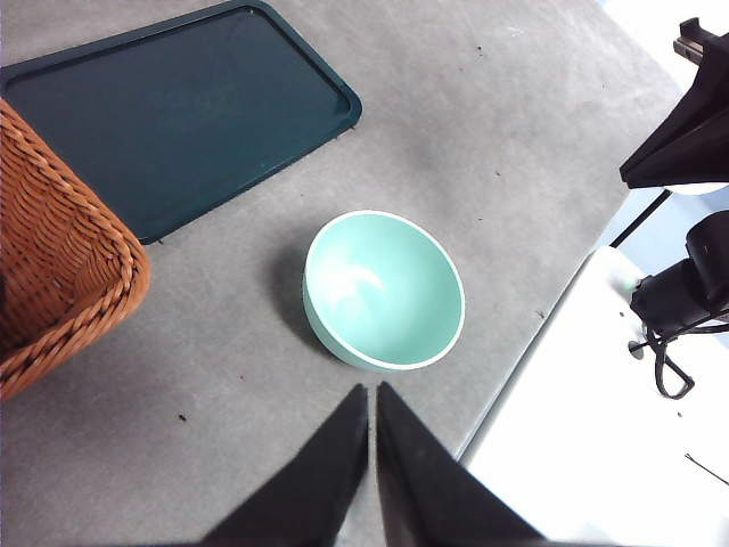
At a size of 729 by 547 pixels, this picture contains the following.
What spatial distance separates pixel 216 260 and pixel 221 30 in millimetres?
237

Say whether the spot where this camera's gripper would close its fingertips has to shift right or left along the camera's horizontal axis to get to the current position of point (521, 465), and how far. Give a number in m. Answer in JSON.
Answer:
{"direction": "right", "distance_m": 0.111}

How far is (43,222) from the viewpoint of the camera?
299mm

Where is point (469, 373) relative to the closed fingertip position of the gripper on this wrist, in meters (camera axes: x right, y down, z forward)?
(0.077, 0.050, 0.294)

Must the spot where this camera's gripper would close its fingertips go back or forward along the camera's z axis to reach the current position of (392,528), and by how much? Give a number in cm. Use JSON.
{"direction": "back", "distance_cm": 2.3}

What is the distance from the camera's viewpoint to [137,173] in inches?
14.67

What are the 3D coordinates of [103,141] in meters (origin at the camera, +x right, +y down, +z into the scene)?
(-0.193, -0.095, 0.373)

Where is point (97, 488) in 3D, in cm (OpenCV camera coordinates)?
(-14.9, 11.6, 28.1)

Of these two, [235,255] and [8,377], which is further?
[235,255]

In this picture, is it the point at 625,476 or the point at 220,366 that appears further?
the point at 625,476

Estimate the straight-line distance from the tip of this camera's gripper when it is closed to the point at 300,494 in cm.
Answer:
4.8

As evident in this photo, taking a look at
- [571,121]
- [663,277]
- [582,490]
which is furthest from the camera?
[571,121]

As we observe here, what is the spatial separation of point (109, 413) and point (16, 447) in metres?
0.05

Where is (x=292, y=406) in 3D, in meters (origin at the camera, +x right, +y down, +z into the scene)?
(-0.054, 0.088, 0.345)

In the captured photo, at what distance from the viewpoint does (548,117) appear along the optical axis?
63.5 cm

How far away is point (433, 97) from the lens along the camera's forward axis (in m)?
0.56

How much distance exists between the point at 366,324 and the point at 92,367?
0.605 feet

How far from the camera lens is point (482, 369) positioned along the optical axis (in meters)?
0.42

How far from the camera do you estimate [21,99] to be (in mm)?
360

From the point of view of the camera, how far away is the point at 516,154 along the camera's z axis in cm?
57.5

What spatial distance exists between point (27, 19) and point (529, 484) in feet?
1.71

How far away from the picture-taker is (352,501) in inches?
3.73

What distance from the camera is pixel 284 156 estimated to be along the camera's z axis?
43.4 cm

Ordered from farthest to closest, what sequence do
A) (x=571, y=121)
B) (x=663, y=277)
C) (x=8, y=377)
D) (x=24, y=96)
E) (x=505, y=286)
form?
(x=571, y=121) → (x=663, y=277) → (x=505, y=286) → (x=24, y=96) → (x=8, y=377)

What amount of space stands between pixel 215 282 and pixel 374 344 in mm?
123

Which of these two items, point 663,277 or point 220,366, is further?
point 663,277

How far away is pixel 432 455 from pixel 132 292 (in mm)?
231
